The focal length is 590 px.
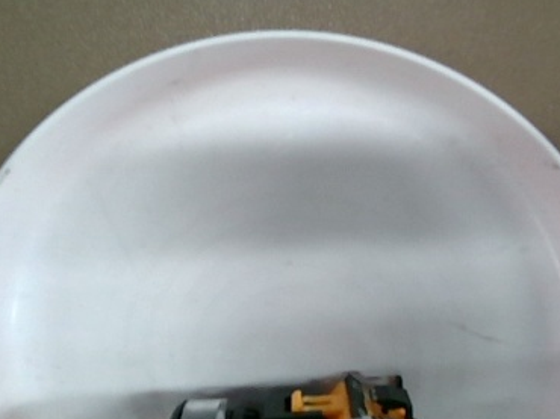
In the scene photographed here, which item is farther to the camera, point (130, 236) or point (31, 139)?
point (130, 236)

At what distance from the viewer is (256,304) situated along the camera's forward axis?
17.1 cm

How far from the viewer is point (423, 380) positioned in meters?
0.172

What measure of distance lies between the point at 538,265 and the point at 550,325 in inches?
0.75

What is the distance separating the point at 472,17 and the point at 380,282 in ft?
0.251

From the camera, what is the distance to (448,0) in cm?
15.4

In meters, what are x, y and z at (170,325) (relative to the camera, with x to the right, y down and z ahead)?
(-0.032, 0.034, 0.173)

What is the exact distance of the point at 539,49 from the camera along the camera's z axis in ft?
0.506

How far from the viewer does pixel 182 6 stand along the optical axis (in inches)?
6.26

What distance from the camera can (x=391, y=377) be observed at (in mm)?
172

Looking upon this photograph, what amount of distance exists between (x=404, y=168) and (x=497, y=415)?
81 mm

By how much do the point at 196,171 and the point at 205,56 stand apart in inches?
1.33

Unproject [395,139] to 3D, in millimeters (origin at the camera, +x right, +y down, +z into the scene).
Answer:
(31, -19, 157)

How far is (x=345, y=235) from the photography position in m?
0.165

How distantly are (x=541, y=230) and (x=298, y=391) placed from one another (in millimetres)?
85

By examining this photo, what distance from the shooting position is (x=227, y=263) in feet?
0.554

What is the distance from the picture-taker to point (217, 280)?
0.170m

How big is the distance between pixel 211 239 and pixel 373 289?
0.159ft

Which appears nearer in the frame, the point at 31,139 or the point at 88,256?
the point at 31,139

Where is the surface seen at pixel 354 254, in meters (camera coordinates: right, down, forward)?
(0.022, 0.013, 0.166)
